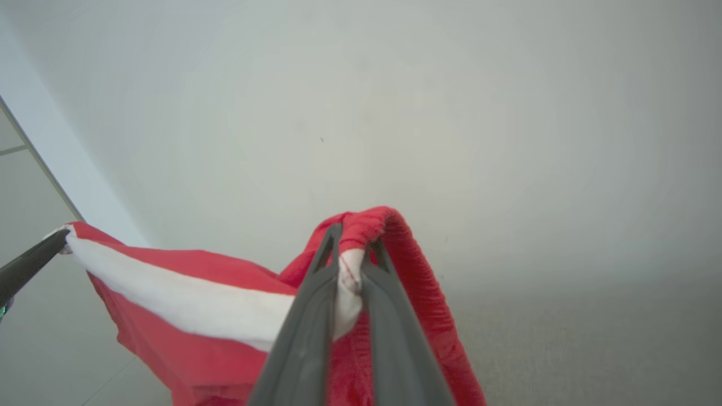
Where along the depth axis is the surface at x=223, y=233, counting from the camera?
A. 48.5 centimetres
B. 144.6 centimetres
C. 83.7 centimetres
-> C
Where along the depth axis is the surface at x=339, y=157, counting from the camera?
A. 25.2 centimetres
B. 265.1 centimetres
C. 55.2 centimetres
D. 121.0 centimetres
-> C
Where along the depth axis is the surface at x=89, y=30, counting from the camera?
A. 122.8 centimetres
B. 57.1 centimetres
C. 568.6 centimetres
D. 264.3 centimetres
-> B
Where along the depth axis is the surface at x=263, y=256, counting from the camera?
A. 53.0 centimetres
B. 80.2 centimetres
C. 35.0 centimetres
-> B
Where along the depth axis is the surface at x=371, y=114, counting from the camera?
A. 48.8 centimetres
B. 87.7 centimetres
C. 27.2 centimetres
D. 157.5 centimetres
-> A
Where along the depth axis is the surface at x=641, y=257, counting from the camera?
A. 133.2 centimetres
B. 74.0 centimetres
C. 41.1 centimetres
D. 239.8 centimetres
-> C
